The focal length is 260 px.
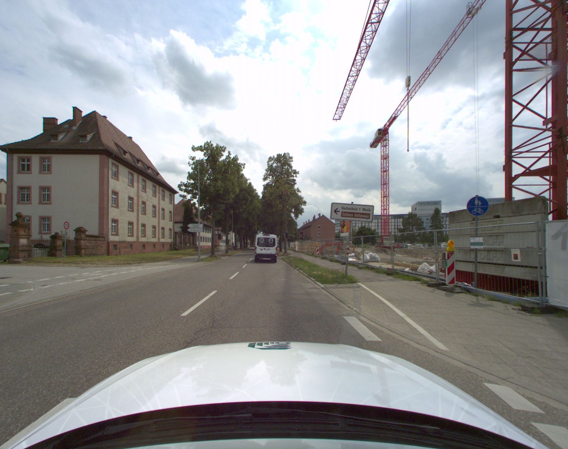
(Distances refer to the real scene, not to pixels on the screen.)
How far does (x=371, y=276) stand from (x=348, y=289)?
4129mm

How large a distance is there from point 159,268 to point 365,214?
492 inches

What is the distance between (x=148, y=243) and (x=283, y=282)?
3492 centimetres

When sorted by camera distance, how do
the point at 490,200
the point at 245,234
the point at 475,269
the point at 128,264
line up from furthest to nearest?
the point at 245,234 → the point at 128,264 → the point at 475,269 → the point at 490,200

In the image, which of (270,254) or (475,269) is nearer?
(475,269)

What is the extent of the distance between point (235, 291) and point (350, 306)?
12.5 feet

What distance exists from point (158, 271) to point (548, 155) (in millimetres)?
17169

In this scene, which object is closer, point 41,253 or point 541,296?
point 541,296

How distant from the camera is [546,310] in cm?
598

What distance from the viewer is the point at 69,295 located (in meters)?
7.56

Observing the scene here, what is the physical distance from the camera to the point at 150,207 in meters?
39.9

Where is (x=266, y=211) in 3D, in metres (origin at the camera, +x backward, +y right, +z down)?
(-45.83, -3.19, -2.23)

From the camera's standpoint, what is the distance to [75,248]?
23.4 m

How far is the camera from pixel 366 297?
7.77 m

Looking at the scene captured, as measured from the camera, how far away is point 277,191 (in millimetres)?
36336

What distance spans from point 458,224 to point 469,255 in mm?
1394

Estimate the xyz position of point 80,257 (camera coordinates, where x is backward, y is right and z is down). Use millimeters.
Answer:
(-23292, -19415, 3107)

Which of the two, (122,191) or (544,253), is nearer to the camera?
(544,253)

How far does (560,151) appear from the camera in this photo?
940cm

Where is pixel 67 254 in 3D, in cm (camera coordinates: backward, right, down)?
(-2228, -1988, 272)

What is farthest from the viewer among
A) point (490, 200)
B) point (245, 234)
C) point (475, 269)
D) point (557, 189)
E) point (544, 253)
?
point (245, 234)

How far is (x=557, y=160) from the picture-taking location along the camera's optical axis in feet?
30.9

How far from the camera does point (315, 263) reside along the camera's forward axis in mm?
20899
